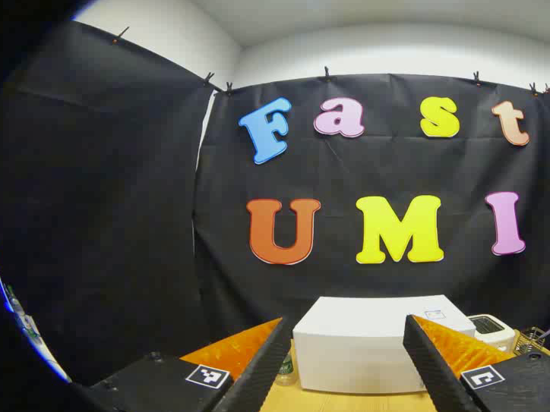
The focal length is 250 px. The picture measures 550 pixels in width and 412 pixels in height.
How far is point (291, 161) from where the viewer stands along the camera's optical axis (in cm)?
99.3

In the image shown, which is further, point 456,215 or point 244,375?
point 456,215

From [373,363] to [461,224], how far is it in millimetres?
664

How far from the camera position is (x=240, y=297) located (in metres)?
0.960

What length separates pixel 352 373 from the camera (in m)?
0.387

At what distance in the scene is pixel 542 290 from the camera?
0.448 meters

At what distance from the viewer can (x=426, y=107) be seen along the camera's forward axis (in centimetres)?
82.5

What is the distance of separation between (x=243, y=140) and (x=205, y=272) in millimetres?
680

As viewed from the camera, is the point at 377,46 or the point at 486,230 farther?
the point at 377,46

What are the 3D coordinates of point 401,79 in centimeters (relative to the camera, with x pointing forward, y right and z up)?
(88.5, 53.6, 69.8)

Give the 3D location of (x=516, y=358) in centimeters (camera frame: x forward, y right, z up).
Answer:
(3.9, 8.6, -7.1)

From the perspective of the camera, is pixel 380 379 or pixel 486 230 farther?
pixel 486 230

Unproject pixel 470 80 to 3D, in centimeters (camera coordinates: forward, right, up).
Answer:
(74.3, 87.3, 73.5)

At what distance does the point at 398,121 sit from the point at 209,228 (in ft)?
3.120

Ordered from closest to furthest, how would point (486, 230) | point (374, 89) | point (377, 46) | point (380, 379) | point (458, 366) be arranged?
1. point (458, 366)
2. point (380, 379)
3. point (486, 230)
4. point (374, 89)
5. point (377, 46)

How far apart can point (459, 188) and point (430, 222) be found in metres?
0.201

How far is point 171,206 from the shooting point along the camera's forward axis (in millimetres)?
960

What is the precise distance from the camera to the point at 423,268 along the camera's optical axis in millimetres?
727

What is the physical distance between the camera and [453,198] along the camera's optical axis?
0.727m

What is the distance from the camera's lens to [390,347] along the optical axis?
36.2 cm

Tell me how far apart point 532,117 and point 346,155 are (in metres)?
0.969

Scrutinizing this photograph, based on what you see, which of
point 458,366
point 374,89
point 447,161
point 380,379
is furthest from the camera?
point 374,89

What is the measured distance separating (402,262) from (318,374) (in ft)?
1.832
